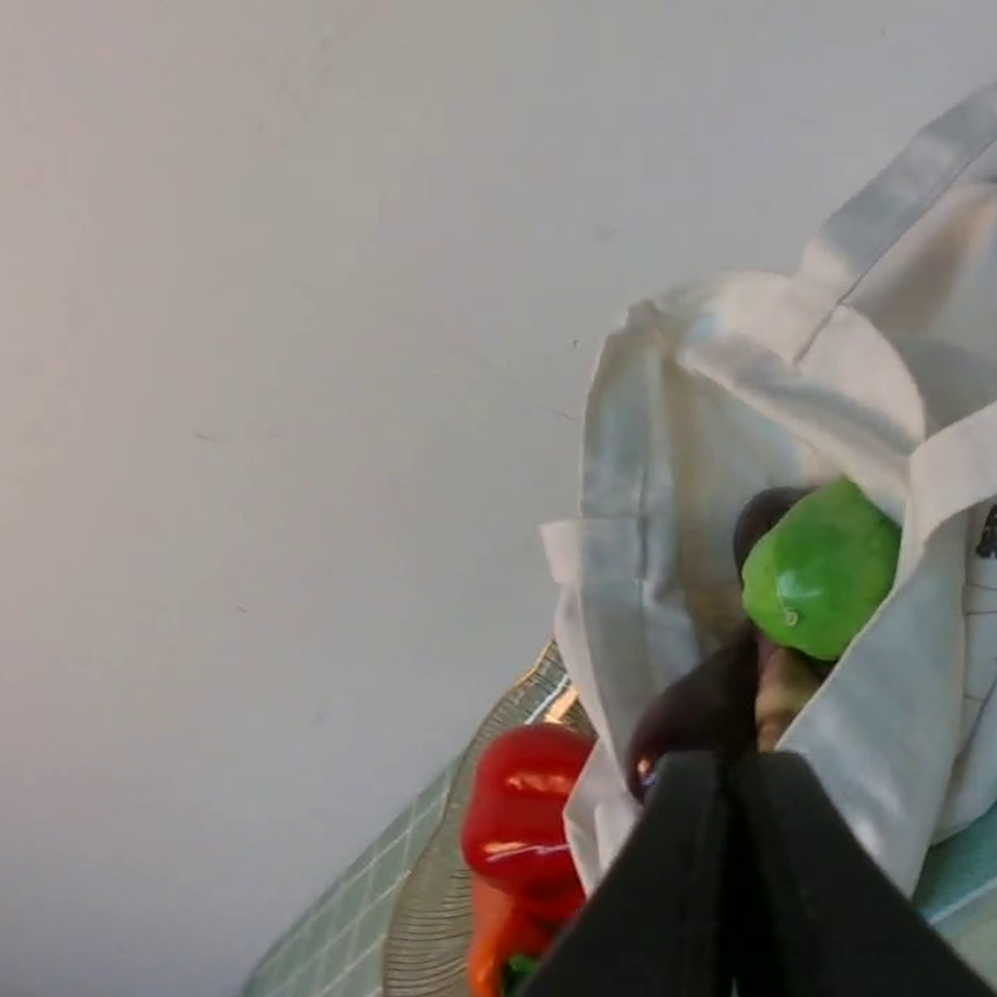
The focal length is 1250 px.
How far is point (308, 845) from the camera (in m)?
0.812
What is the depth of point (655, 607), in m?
0.455
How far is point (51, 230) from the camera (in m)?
0.530
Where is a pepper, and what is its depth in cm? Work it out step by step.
Location: (533, 759)
Opposite edges: (519, 904), (531, 724)
Apparent size = √((531 - 519)² + (904 - 724)²) = 180 px
True size ≈ 6.3 cm
Distance = focal length · true size / apparent size = 1250 · 6.3 / 180 = 43.8 cm
